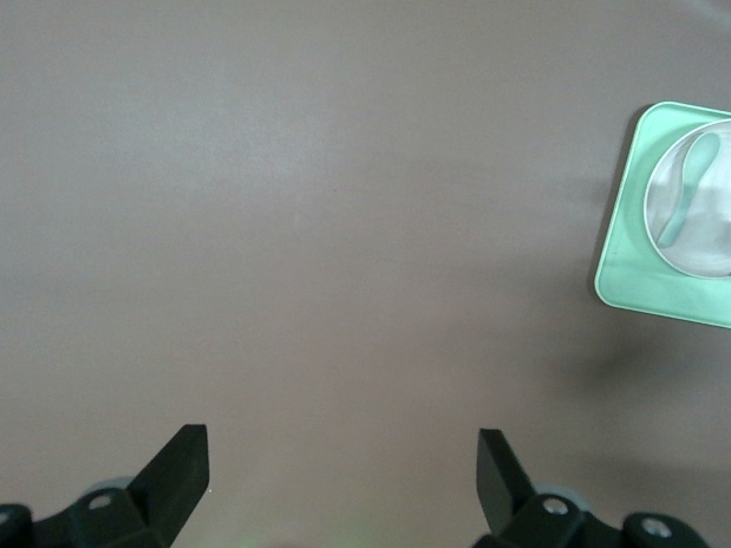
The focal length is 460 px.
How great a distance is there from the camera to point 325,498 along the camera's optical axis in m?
0.68

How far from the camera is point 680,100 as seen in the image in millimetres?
571

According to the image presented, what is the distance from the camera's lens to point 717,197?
22.59 inches

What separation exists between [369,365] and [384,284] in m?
0.12

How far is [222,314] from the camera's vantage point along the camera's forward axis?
640 mm

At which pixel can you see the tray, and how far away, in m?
[653, 278], 0.601 m

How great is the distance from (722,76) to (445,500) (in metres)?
0.68

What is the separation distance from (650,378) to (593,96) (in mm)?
390

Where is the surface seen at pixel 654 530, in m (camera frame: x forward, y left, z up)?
(0.094, -0.061, -0.054)

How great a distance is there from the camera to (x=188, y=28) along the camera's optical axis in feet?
1.92

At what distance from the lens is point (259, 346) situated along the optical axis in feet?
2.12

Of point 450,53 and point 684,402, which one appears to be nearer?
point 450,53

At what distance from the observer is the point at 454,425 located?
650 millimetres

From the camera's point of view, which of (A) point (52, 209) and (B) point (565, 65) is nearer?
(B) point (565, 65)

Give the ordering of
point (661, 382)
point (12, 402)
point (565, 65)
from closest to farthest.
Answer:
point (565, 65) → point (661, 382) → point (12, 402)

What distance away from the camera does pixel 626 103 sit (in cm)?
57.5

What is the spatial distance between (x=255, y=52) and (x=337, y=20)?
111mm

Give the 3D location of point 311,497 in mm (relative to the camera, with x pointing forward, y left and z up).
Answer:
(677, 81, -335)
